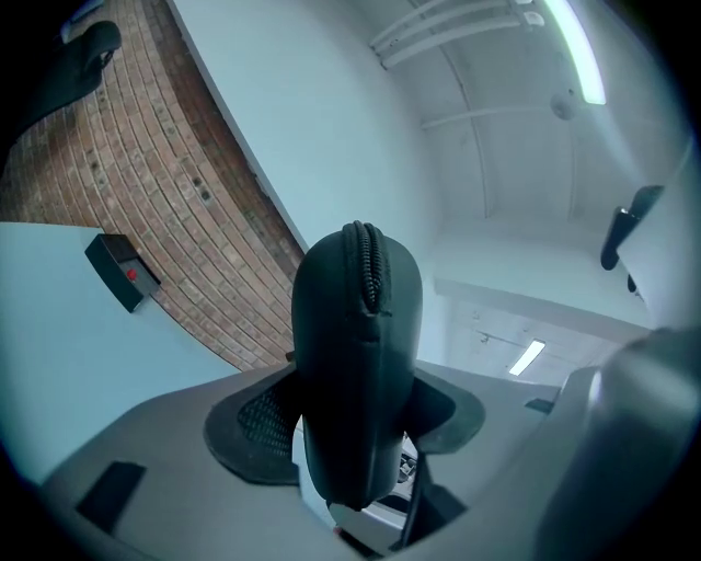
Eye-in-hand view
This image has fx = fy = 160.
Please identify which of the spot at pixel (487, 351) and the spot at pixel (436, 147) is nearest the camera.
the spot at pixel (436, 147)
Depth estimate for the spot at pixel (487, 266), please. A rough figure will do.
approx. 1.14 m
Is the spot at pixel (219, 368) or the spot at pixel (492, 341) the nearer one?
the spot at pixel (219, 368)
